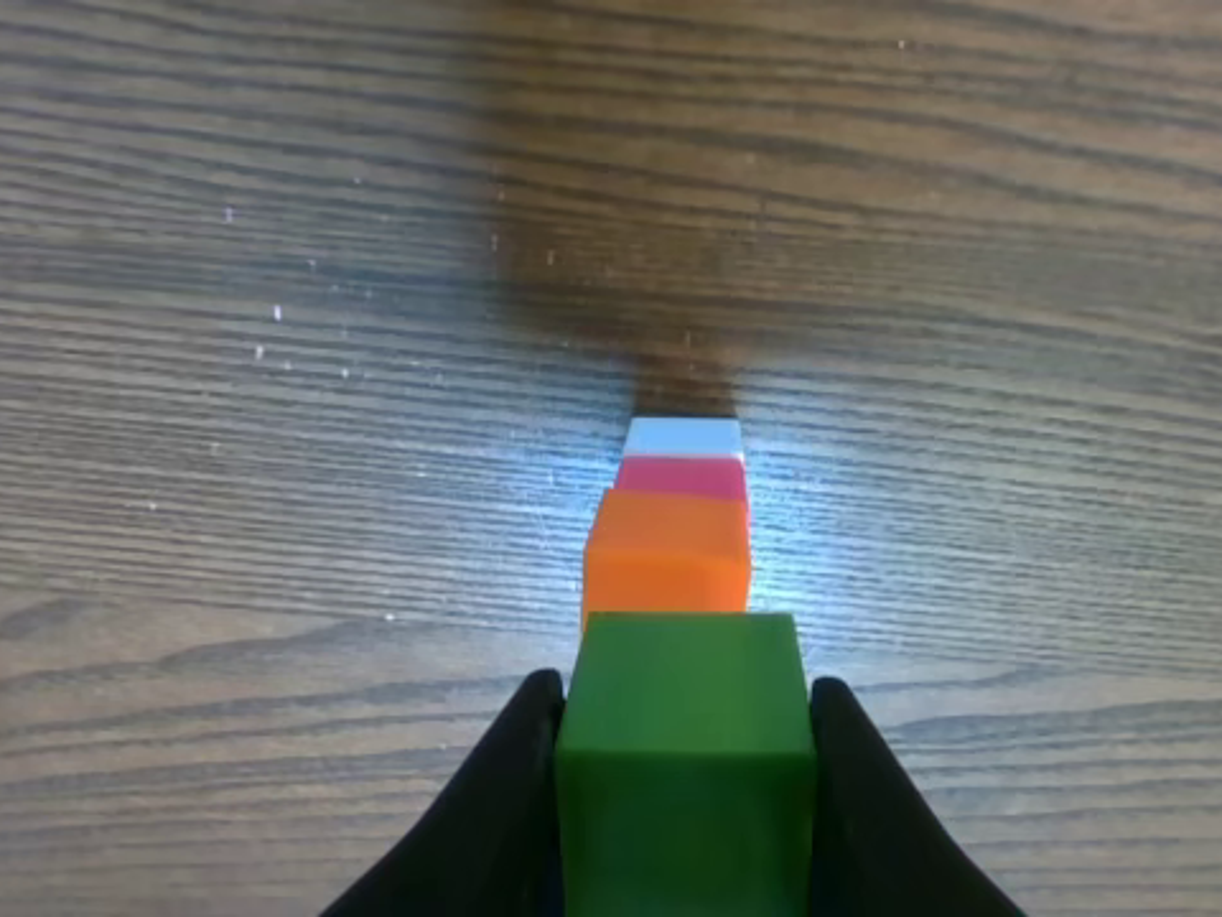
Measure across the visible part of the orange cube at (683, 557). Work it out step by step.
Real span ≈ 2.5 cm
Endpoints: (586, 557), (749, 557)
Span in pixels = 749 − 586 = 163 px
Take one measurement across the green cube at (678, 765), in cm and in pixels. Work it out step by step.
Real span ≈ 2.4 cm
Endpoints: (556, 765), (813, 765)
Span in pixels = 813 − 556 = 257 px
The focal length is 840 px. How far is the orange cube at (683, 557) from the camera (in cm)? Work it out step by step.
Distance from the camera = focal length × real span / span in pixels = 840 × 2.5 / 163 = 12.9 cm
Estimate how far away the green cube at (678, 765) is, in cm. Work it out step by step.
Distance from the camera = focal length × real span / span in pixels = 840 × 2.4 / 257 = 7.8 cm
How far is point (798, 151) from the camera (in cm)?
18.1
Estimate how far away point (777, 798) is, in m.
0.08
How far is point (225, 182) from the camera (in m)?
0.18
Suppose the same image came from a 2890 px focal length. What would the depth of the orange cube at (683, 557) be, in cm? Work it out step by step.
Distance from the camera = focal length × real span / span in pixels = 2890 × 2.5 / 163 = 44.3 cm
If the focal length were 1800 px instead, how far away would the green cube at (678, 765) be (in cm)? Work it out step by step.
Distance from the camera = focal length × real span / span in pixels = 1800 × 2.4 / 257 = 16.8 cm
